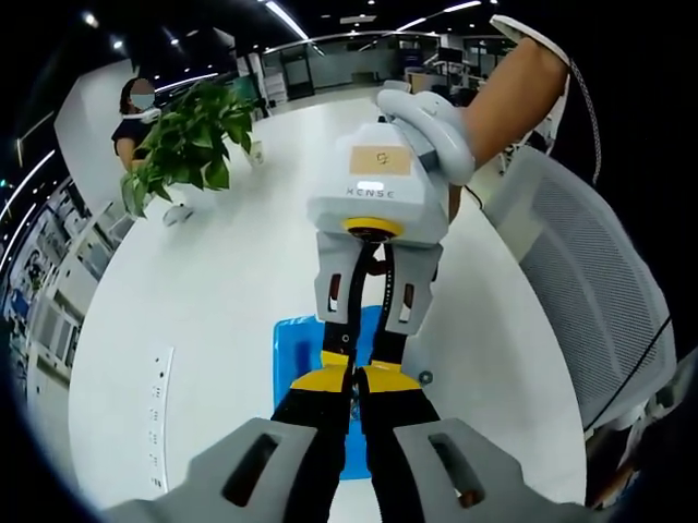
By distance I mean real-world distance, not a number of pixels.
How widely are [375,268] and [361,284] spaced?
22 millimetres

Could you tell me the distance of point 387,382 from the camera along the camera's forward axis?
0.284ft

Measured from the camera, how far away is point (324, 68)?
13.927 ft

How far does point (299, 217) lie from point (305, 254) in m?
0.105

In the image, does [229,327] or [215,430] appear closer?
[215,430]

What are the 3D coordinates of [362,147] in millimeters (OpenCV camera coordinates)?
(4, -50, 92)

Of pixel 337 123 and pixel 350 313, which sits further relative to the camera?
pixel 337 123

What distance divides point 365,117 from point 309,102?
4.303m

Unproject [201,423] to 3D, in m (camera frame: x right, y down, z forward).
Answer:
(-0.198, 0.211, 0.196)

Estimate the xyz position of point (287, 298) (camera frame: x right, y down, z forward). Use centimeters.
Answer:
(-9.3, 5.1, 31.6)

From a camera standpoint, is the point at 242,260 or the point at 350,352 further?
the point at 242,260

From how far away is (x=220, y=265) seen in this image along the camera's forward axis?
37.9 cm

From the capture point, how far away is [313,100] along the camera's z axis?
13.610ft

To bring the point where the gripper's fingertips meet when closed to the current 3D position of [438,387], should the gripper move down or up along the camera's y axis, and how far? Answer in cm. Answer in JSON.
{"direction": "down", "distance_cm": 7.7}

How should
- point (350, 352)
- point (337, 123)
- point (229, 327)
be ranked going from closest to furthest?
point (350, 352)
point (229, 327)
point (337, 123)

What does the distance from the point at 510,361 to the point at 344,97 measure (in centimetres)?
516.3

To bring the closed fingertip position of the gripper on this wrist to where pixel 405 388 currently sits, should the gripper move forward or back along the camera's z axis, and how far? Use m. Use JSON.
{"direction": "back", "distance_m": 0.035}

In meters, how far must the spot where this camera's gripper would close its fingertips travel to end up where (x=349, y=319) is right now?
0.043

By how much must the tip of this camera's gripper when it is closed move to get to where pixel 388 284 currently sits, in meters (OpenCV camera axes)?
(0.021, -0.043, 0.037)

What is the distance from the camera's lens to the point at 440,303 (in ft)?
0.915

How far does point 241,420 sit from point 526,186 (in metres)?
0.550

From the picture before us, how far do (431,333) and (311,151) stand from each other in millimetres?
644

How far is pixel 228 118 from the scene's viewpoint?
383mm

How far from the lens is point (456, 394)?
20.1cm

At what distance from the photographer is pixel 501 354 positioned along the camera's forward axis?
218 millimetres

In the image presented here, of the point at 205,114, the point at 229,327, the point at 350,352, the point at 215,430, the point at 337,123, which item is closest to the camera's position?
the point at 350,352

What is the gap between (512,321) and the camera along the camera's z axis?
241 millimetres
